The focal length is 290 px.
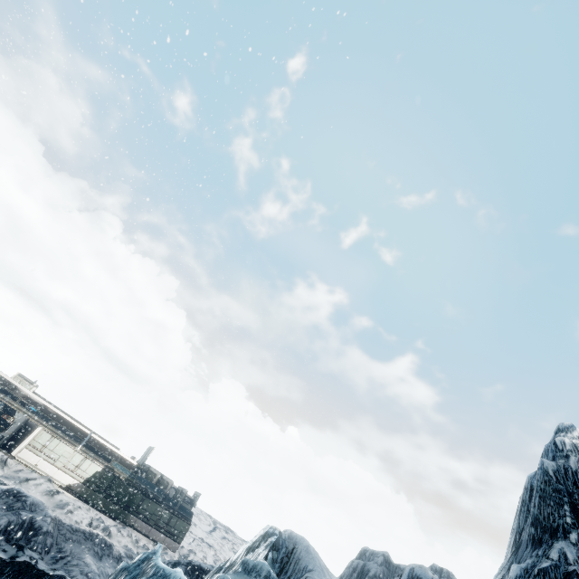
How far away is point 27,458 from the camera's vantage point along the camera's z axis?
26.4m

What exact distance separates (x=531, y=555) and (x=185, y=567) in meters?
21.2

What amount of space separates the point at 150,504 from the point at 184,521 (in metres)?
4.16

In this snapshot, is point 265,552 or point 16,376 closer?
point 265,552

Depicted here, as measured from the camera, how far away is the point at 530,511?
17.2 meters

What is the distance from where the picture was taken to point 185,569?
66.3ft

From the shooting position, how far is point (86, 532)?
16.2 m

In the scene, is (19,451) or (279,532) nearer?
(279,532)

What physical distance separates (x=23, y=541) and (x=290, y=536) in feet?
48.0

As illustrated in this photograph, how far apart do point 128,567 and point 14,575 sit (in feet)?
16.7

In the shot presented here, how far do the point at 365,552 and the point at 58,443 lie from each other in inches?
1490

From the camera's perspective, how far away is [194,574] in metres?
20.4

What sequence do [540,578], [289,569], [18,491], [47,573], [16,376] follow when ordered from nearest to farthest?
1. [289,569]
2. [47,573]
3. [540,578]
4. [18,491]
5. [16,376]

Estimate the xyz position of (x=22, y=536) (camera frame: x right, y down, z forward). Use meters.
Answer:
(-12.46, 11.53, 13.49)

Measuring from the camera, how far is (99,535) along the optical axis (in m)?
16.7

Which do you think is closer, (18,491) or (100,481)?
(18,491)

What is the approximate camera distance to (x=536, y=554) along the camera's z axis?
14367 millimetres

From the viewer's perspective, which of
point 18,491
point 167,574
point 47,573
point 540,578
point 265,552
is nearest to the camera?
point 265,552

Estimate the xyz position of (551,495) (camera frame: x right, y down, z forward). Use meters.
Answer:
(14.57, 11.45, 16.11)

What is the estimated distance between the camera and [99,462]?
2923 cm

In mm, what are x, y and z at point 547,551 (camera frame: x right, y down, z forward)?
(12574, 12750, 14094)

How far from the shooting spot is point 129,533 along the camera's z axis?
25844mm

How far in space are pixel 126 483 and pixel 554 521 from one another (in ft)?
113
